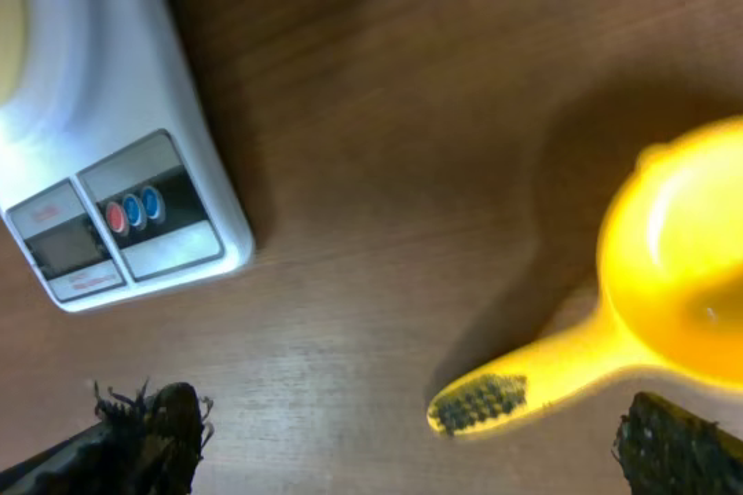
Report the distance the scale at x=113, y=194 lies ahead of the fingertips along the gripper's heading.
A: 11.9cm
B: 6.3cm
=> A
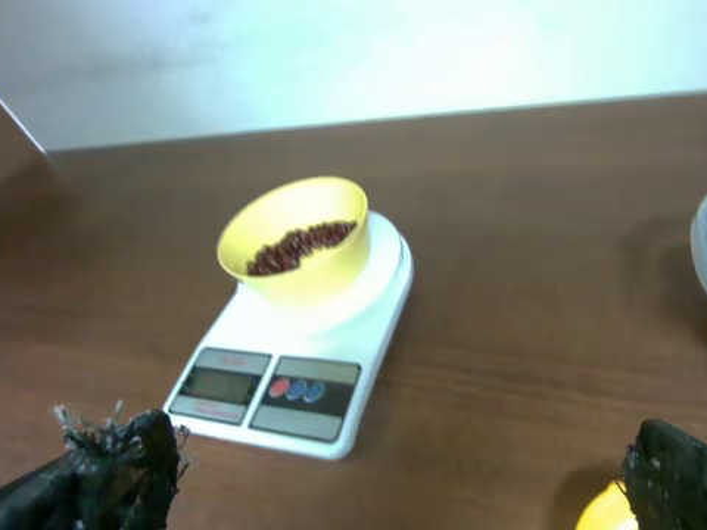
Report the distance the pale yellow bowl at x=321, y=199 lies ahead of the fingertips along the gripper's heading.
A: 32.5cm
B: 103.7cm
C: 58.1cm
=> A
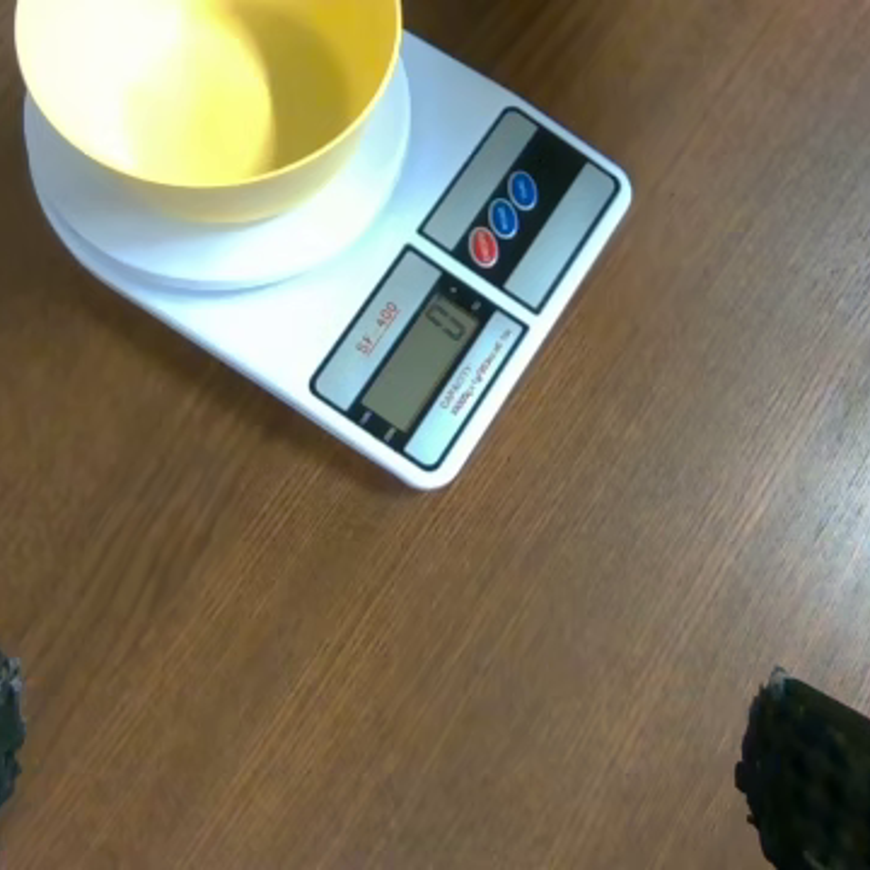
Report the distance the scale at x=380, y=300 lies ahead of the fingertips along the gripper's heading.
A: 10.3cm
B: 87.7cm
C: 43.0cm
D: 21.1cm
=> D
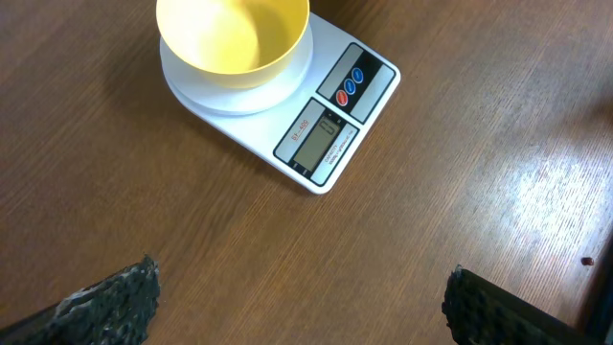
Report the distance the pale yellow bowl at x=235, y=37 lies ahead of the fingertips along the gripper's heading.
A: 23.8cm
B: 41.2cm
=> A
